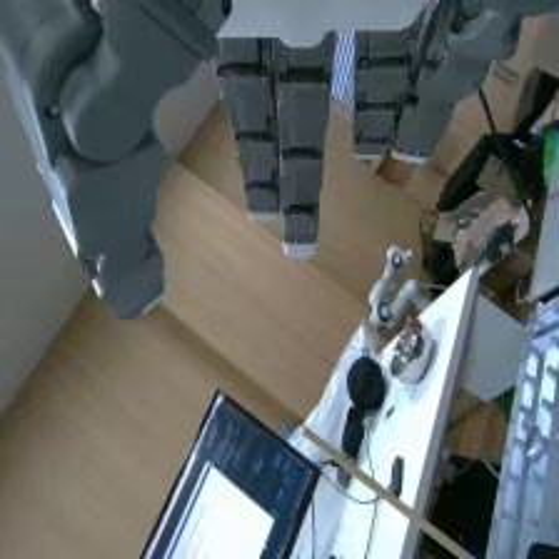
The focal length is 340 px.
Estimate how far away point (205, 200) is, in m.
2.876
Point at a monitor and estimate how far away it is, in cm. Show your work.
Position in the image: (240, 492)
Opposite edges: (181, 474), (299, 529)
Size in the image = sqrt((299 - 181)**2 + (529 - 474)**2) = 130 px
True size ~ 32.5 cm
Depth = focal length * true size / size in the image = 340 * 32.5 / 130 = 85.0 cm
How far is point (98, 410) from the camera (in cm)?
245.5
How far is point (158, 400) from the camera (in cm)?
251.2
